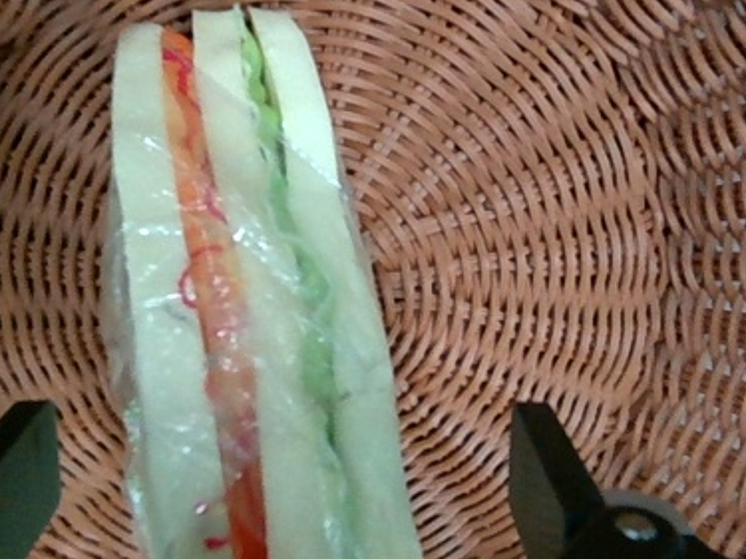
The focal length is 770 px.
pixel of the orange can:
Orange can not found
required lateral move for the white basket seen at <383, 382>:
Can't see any white basket
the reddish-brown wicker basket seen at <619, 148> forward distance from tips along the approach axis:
7.2 cm
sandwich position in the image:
<253, 347>
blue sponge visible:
0
